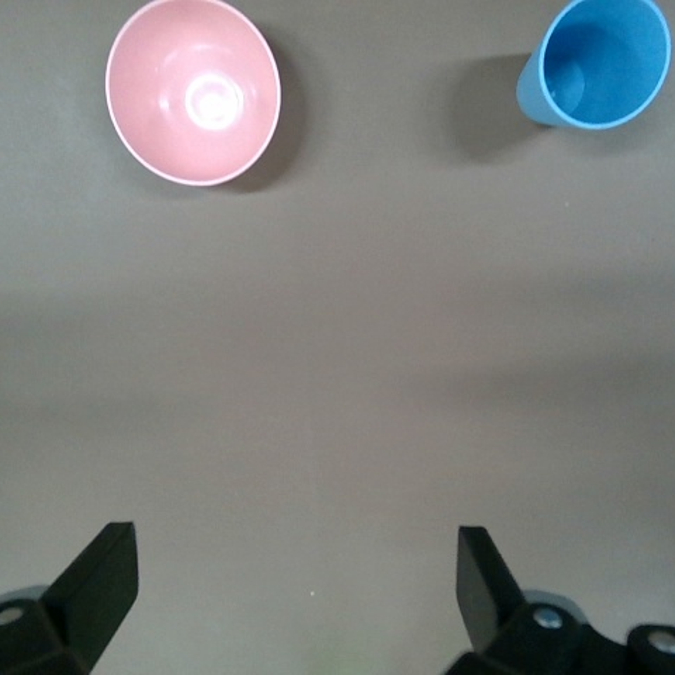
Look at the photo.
To aim straight at the blue cup at (596, 62), how far up or down in the tool frame should the gripper travel?
1. up: 24.5 centimetres
2. down: 24.5 centimetres
=> 1. up: 24.5 centimetres
How far across, left or right, is the blue cup at (596, 62) from the jaws?
1. right: 21.6 centimetres
2. left: 21.6 centimetres
=> 1. right: 21.6 centimetres
What move in the plane perpendicular to the gripper's axis makes the tool tip face the pink bowl at (191, 92) head-on?
1. right: 10.9 centimetres, down: 23.3 centimetres
2. right: 10.9 centimetres, up: 23.3 centimetres
3. left: 10.9 centimetres, down: 23.3 centimetres
4. left: 10.9 centimetres, up: 23.3 centimetres
=> 4. left: 10.9 centimetres, up: 23.3 centimetres
How far forward is the pink bowl at (191, 92), measured from the fingertips along where the gripper points?
1. 16.9 centimetres
2. 32.2 centimetres
3. 61.4 centimetres
=> 2. 32.2 centimetres
How far forward until the jaws are level with the blue cup at (596, 62)?
1. 16.3 centimetres
2. 50.3 centimetres
3. 28.6 centimetres
4. 88.4 centimetres
=> 3. 28.6 centimetres
